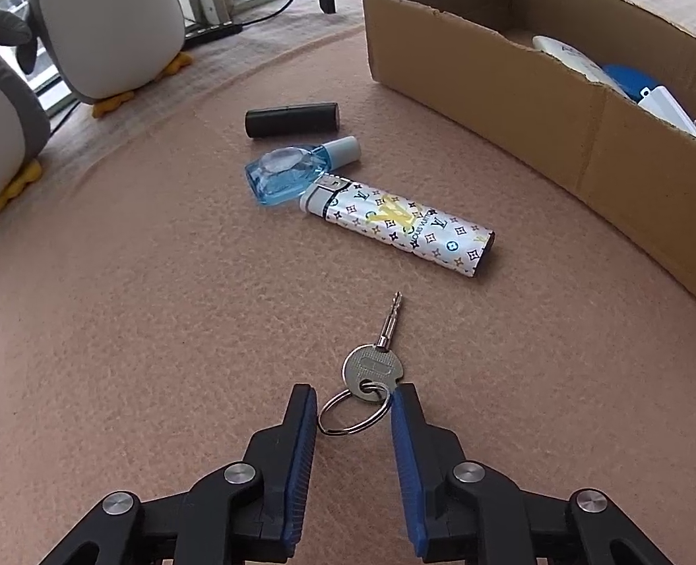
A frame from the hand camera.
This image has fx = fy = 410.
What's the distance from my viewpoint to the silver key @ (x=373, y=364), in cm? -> around 13 centimetres
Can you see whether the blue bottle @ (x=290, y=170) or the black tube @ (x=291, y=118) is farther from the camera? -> the black tube
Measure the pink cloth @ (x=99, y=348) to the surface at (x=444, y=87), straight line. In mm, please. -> around 208 millimetres
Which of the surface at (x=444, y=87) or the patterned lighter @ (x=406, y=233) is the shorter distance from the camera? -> the patterned lighter @ (x=406, y=233)
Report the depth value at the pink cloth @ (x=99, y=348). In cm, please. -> around 15 centimetres
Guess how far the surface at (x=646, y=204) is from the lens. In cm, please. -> around 13 centimetres
